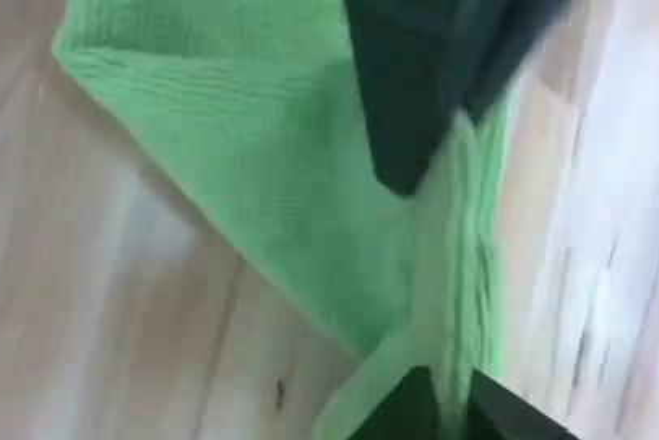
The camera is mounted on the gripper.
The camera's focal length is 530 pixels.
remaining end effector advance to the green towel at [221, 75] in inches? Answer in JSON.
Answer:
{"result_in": 2.3}
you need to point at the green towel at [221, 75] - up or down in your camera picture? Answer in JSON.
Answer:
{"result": "up"}
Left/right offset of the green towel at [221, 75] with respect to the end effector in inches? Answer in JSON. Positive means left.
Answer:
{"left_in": 2.3}
